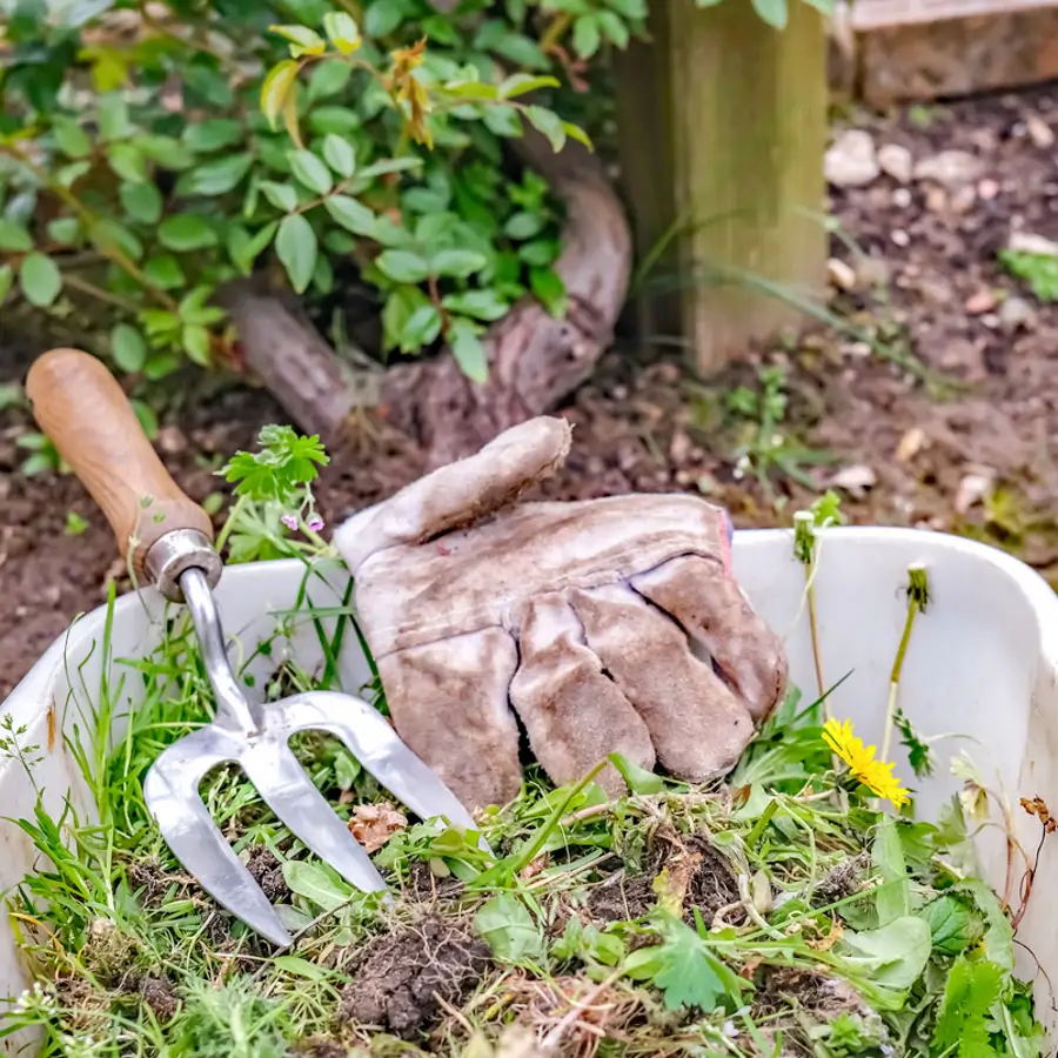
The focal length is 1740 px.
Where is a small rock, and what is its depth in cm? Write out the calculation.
Position in the image: (949, 168)
Opposite edges: (915, 169), (982, 167)
Span in pixels = √((982 − 915)² + (169 − 167)²) = 67 px
Physical span ≈ 4.3 cm
Distance from the camera = focal length × physical span ÷ span in pixels = 1740 × 4.3 ÷ 67 = 111.7 cm
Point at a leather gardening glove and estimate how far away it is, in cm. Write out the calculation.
Position in the image: (556, 625)
Opposite edges: (337, 548), (778, 696)
Span in pixels = √((778 − 337)² + (696 − 548)²) = 465 px
Physical span ≈ 16.5 cm
Distance from the camera = focal length × physical span ÷ span in pixels = 1740 × 16.5 ÷ 465 = 61.7 cm
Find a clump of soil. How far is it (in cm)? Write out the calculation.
Position in the image: (414, 977)
Opposite edges: (341, 1018), (483, 941)
Span in pixels = √((483 − 341)² + (1018 − 941)²) = 162 px
Physical span ≈ 4.9 cm
Distance from the camera = focal length × physical span ÷ span in pixels = 1740 × 4.9 ÷ 162 = 52.6 cm
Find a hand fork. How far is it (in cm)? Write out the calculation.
Position in the image: (238, 721)
Opposite edges: (54, 349), (365, 890)
Span in pixels = √((365 − 54)² + (890 − 349)²) = 624 px
Physical span ≈ 22.2 cm
Distance from the camera = focal length × physical span ÷ span in pixels = 1740 × 22.2 ÷ 624 = 61.9 cm
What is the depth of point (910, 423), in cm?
90.3
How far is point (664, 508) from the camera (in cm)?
63.7
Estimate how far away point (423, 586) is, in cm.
62.6
